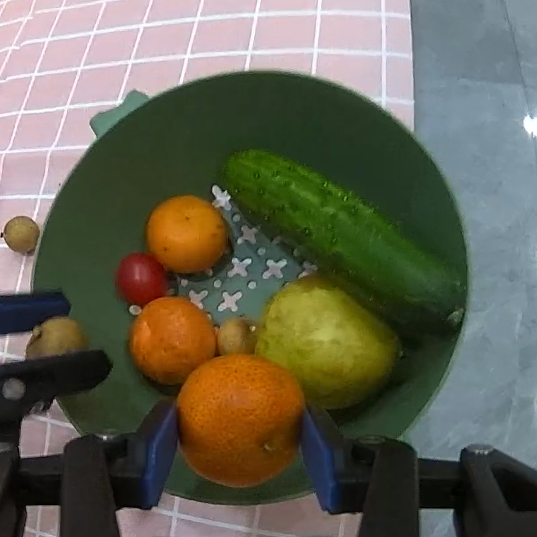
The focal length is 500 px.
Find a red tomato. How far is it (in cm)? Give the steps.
Location: (141, 277)
Endpoints: (117, 289), (163, 267)
Span in pixels = √((163 - 117)² + (289 - 267)²) = 51 px
True span ≈ 2.8 cm
Distance from the camera = focal length · true span / span in pixels = 500 · 2.8 / 51 = 27.5 cm
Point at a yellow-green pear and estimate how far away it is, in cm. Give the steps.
Location: (325, 342)
Endpoints: (274, 294), (378, 392)
Span in pixels = √((378 - 274)² + (392 - 294)²) = 143 px
True span ≈ 6.3 cm
Distance from the camera = focal length · true span / span in pixels = 500 · 6.3 / 143 = 22.0 cm
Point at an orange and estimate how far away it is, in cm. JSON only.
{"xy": [241, 416], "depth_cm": 13.0}
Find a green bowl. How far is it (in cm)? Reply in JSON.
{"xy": [315, 115], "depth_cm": 22.4}
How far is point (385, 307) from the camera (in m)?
0.190
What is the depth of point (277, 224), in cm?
22.7
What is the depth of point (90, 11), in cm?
36.2
